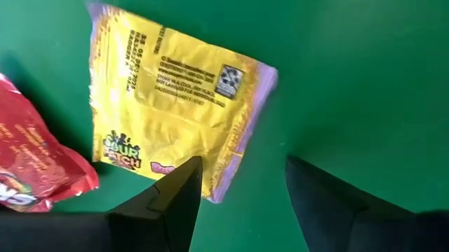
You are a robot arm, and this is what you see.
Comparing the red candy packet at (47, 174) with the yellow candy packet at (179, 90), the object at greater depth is the red candy packet.
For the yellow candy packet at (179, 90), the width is 7.6 cm.
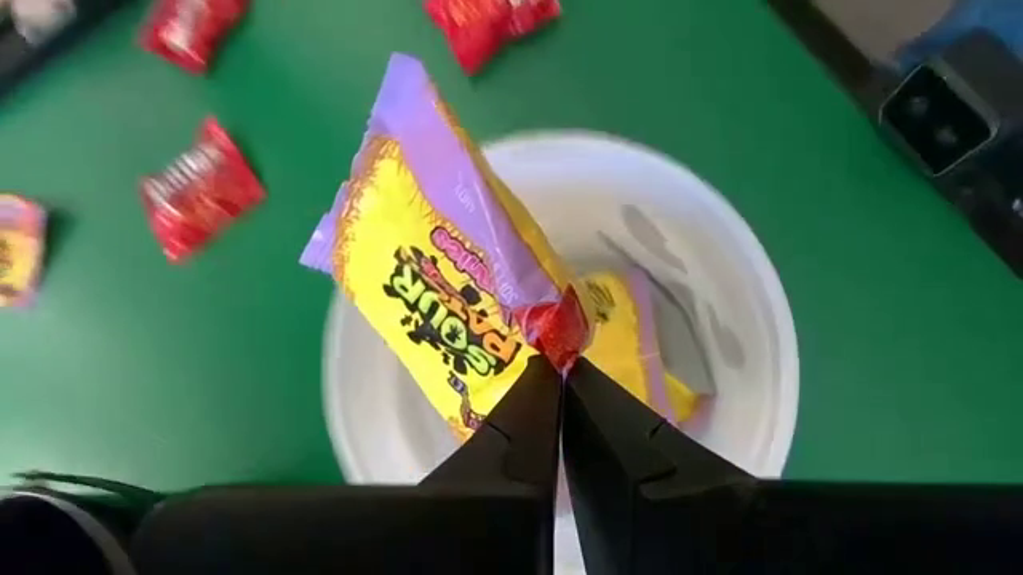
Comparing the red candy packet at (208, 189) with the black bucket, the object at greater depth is the red candy packet.
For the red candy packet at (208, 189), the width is 8.1 cm.
